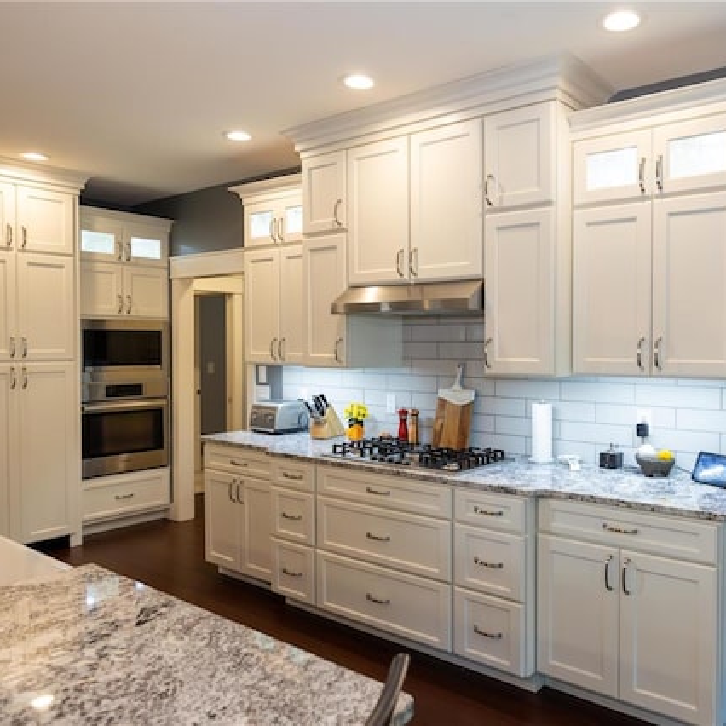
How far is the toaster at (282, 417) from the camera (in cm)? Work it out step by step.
Edge pixels: (248, 418), (309, 416)
Physical size ~ 39.4 cm
Size in pixels = sqrt((309 - 248)**2 + (418 - 416)**2) = 61 px
Focal length ~ 670 px
Distance from the camera = focal length * physical size / size in pixels = 670 * 39.4 / 61 = 432.8 cm
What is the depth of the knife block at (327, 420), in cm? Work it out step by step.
Edge pixels: (309, 428), (345, 428)
Physical size ~ 22.7 cm
Size in pixels = 345 - 309 = 36 px
Distance from the camera = focal length * physical size / size in pixels = 670 * 22.7 / 36 = 422.5 cm
